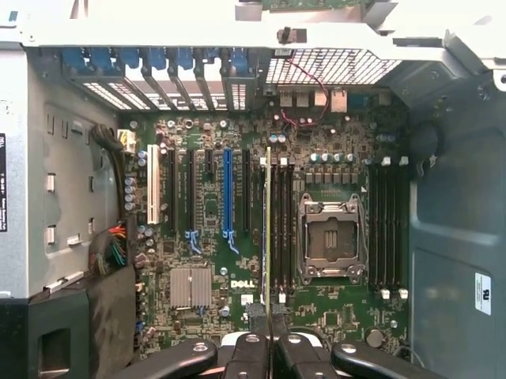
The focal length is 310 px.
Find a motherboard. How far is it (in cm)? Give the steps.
Location: (320, 223)
Endpoints: (138, 232), (407, 224)
Apparent size = √((407 − 138)² + (232 − 224)²) = 269 px
True size ≈ 30.4 cm
Distance from the camera = focal length × true size ÷ apparent size = 310 × 30.4 ÷ 269 = 35.0 cm
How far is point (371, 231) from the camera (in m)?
0.354
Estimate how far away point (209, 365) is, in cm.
8.2
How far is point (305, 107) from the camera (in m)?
0.348
